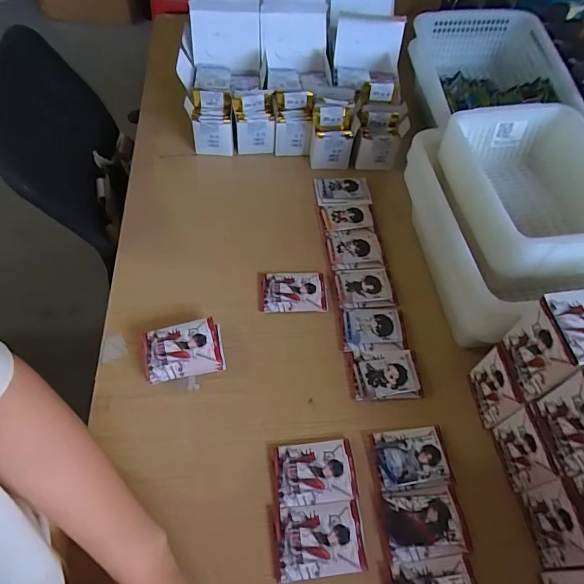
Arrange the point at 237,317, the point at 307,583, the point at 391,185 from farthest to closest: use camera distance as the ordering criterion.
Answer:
the point at 391,185
the point at 237,317
the point at 307,583

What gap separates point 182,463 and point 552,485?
0.434m

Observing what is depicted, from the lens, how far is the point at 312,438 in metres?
0.576

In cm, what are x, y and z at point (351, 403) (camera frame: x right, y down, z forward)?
(8.4, 15.6, 60.7)

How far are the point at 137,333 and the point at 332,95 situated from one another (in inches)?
23.54

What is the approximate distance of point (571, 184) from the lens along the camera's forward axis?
2.330 ft

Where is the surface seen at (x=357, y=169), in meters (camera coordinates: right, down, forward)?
(0.136, -0.252, 0.894)

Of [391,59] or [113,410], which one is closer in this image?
[113,410]

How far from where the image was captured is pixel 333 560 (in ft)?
1.615

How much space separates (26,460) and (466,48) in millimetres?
1146

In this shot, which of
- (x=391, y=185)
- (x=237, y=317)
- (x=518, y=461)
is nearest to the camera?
(x=518, y=461)

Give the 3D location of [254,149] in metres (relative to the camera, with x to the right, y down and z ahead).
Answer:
(-0.078, -0.296, 0.903)

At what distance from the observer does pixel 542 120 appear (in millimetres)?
666

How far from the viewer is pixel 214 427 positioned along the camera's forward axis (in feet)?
1.887

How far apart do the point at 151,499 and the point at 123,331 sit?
24.3cm

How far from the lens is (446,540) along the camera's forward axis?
0.504m

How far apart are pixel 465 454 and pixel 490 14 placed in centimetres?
94.1

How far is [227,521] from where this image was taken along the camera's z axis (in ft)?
1.688

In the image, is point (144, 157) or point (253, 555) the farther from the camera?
point (144, 157)

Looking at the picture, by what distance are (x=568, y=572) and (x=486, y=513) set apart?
10.1cm

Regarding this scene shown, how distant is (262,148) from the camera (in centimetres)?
90.0

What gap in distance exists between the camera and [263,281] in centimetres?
71.3
